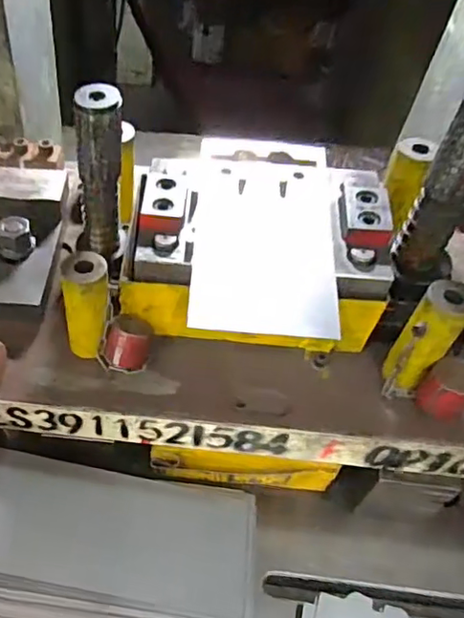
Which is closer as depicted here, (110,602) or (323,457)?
(110,602)

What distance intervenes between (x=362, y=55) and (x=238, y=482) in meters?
1.978

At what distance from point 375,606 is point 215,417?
0.243m

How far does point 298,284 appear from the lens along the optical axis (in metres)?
0.520

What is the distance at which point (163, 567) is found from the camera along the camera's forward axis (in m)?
0.500

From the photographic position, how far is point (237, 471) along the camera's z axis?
568 millimetres

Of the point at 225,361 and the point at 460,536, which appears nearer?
the point at 225,361

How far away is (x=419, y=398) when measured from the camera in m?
0.543

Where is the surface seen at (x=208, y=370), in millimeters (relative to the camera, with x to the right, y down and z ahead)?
(-24, 62, 540)

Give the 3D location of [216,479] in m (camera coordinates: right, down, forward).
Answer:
(-0.014, 0.180, 0.569)

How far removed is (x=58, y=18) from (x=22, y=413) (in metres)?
1.634

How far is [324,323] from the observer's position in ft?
1.621

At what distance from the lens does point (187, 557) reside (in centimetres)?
50.6

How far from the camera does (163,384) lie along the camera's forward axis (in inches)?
20.52

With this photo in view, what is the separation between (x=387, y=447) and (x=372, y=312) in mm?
122

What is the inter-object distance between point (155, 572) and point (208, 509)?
0.267ft

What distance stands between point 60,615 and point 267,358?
32.0 centimetres

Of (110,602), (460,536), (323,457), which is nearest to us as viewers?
(110,602)

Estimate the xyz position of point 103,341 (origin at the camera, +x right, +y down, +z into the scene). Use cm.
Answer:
(-11.9, 3.2, 51.7)

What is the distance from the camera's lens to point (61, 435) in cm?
51.5

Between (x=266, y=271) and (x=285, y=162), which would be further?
(x=285, y=162)

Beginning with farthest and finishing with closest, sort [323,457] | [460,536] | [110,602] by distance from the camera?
[460,536] → [323,457] → [110,602]

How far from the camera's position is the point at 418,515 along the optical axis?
61.3 cm
